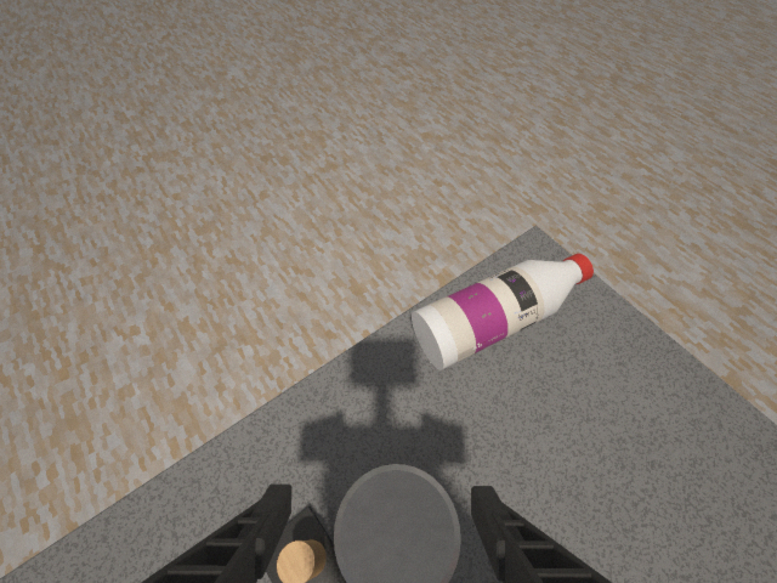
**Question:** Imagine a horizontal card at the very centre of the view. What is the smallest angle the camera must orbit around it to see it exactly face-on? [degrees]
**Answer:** 31

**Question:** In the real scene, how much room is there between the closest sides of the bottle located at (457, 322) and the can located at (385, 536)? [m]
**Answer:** 0.099

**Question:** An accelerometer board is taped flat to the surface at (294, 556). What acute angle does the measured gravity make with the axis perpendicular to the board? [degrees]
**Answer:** 0

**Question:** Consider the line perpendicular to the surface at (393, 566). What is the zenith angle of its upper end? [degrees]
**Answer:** 0

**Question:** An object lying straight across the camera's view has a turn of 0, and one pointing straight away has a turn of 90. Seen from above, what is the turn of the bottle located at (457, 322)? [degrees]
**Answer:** 27

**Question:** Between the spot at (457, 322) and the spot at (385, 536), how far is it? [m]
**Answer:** 0.181

